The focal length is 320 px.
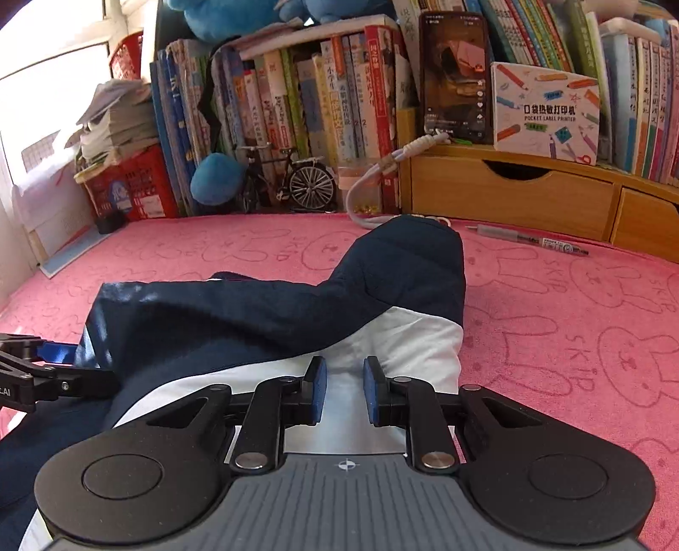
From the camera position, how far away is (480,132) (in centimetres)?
29.6

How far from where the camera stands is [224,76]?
343 millimetres

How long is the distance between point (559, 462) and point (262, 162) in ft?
1.48

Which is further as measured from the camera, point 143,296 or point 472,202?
point 472,202

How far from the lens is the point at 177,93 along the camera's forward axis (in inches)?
13.57

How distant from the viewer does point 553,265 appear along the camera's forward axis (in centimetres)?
25.8

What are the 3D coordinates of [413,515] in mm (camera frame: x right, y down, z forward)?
(11, 36, 42)

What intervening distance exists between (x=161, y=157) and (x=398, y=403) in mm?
514

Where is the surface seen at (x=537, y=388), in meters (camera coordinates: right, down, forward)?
(0.116, 0.058, 0.163)

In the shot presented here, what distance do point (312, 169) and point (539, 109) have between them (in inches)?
11.10

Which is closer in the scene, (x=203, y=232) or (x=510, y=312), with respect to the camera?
(x=510, y=312)

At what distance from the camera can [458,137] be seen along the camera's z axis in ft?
1.01

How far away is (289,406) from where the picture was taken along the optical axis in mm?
86

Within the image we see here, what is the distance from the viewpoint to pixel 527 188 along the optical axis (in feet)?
0.91

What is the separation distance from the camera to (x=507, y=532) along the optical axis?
0.114 feet

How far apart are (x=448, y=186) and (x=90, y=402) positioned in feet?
1.21

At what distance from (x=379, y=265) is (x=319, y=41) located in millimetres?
323

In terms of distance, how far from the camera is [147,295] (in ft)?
0.55

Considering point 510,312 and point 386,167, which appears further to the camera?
point 386,167

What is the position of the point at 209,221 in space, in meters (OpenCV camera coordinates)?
(-0.205, -0.106, 0.433)

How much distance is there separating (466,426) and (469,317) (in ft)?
0.52

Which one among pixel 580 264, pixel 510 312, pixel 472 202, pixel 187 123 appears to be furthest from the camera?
pixel 187 123

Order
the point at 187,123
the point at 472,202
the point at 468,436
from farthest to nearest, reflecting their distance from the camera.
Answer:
1. the point at 187,123
2. the point at 472,202
3. the point at 468,436
